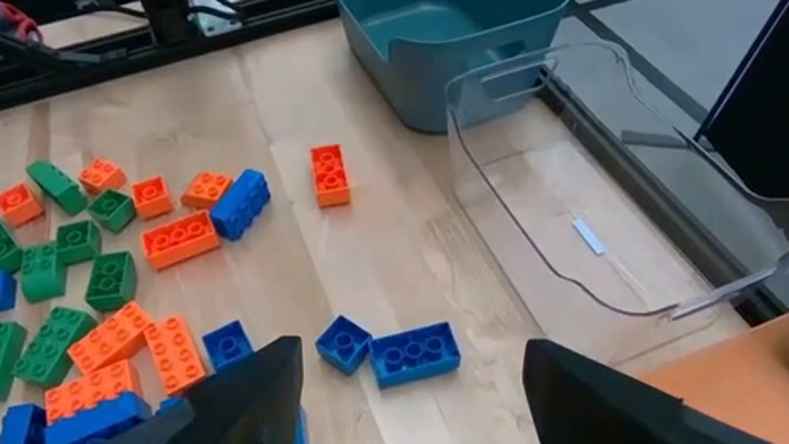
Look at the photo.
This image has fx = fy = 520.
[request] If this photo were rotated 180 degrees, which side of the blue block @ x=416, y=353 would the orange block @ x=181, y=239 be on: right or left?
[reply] right
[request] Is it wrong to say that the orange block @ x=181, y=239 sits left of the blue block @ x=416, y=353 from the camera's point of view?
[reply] no
